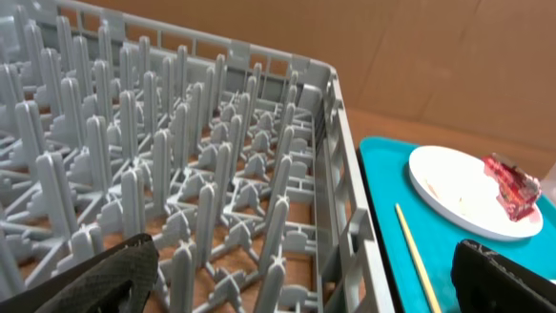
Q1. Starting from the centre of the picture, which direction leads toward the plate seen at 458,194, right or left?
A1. right

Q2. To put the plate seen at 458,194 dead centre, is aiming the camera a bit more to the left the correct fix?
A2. no

